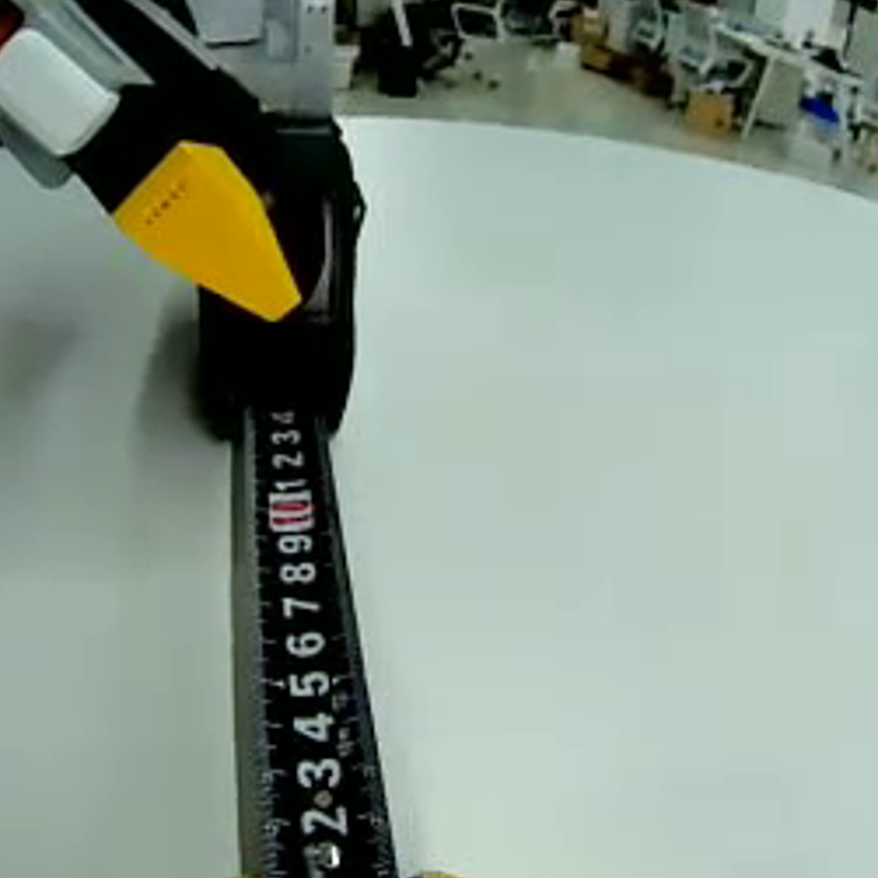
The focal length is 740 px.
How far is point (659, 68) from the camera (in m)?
3.932
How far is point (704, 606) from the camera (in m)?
0.182
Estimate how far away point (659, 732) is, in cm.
15.5
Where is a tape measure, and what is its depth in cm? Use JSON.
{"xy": [320, 837], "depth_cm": 11.5}
